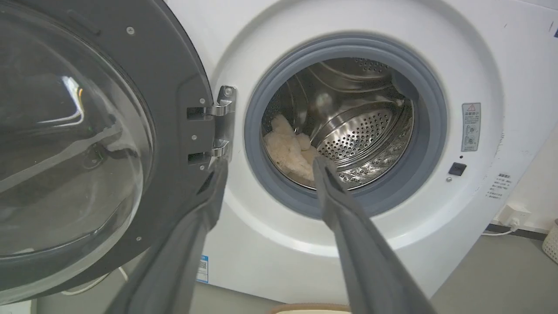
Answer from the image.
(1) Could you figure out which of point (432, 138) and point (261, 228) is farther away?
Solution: point (261, 228)
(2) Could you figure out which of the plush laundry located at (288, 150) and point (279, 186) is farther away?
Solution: the plush laundry located at (288, 150)
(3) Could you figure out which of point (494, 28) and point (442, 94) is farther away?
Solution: point (442, 94)
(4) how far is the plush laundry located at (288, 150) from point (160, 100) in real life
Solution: 0.31 m
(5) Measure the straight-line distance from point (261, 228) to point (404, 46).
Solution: 0.42 m
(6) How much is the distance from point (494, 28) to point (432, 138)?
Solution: 0.16 m
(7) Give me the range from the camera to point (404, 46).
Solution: 0.30 m
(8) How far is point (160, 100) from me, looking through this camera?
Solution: 0.28 m
